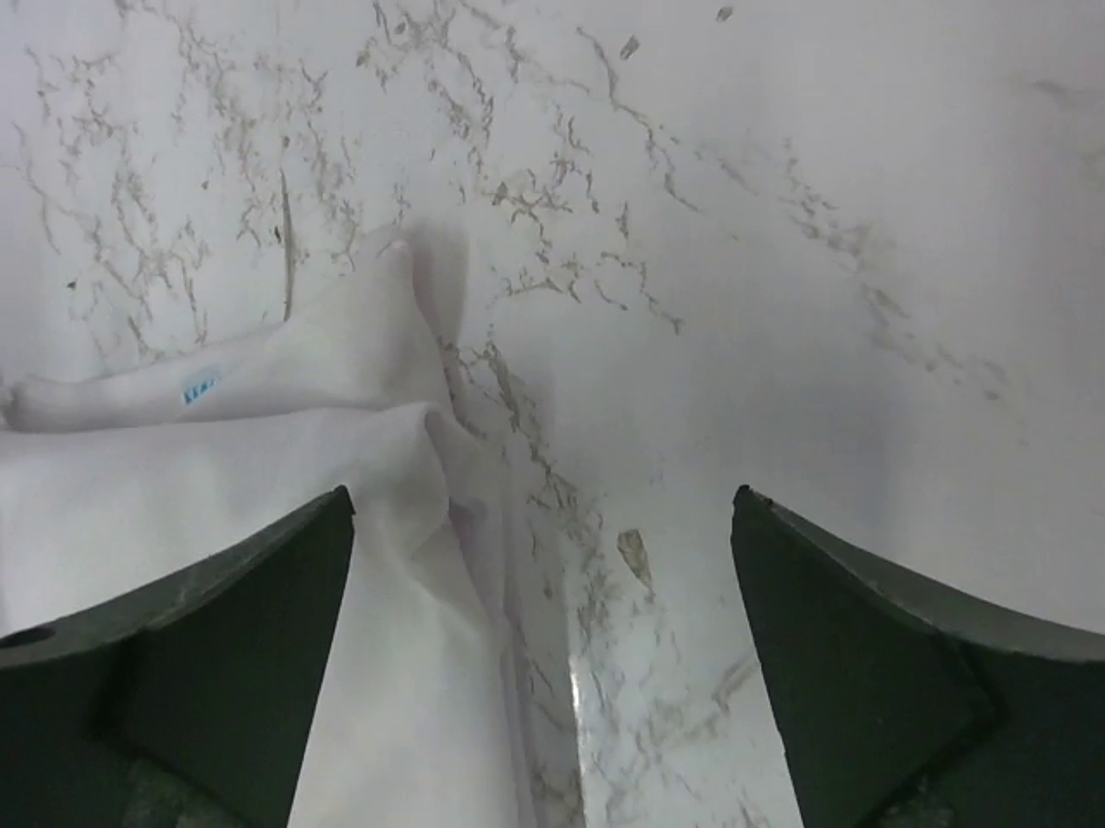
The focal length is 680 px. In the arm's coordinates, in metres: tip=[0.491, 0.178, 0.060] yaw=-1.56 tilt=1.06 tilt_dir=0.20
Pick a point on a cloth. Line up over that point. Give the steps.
Cloth: pixel (301, 432)
Where the gripper would land: (588, 512)
Gap right in the picture ≈ -0.069 m
Gap up in the picture ≈ 0.022 m
Picture right, in the arm's axes = (cos(yaw), sin(yaw)) = (cos(-1.56), sin(-1.56)) = (0.011, -1.000)
Picture up, in the arm's axes = (-sin(yaw), cos(yaw)) = (1.000, 0.011)
Move = gap right × picture right + gap up × picture up = -0.069 × (0.011, -1.000) + 0.022 × (1.000, 0.011) = (0.021, 0.069) m
Target = tip + move = (0.491, 0.178) + (0.021, 0.069) = (0.512, 0.247) m
Length of the move = √(0.021² + 0.069²) = 0.072 m
Already lined up (within 0.02 m)? 0.072 ≥ 0.02, so no
